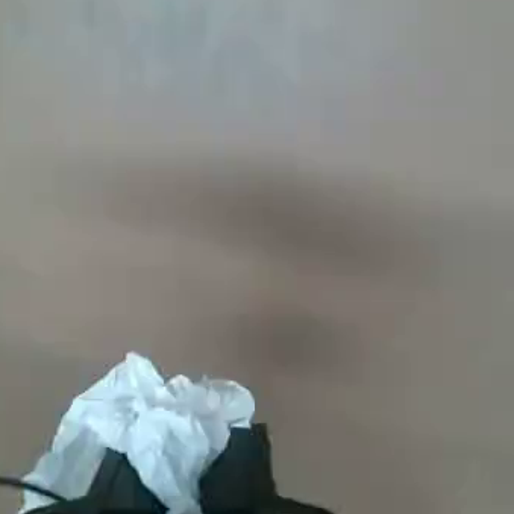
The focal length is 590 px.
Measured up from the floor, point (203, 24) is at 0 millimeters.
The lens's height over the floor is 299 millimeters.
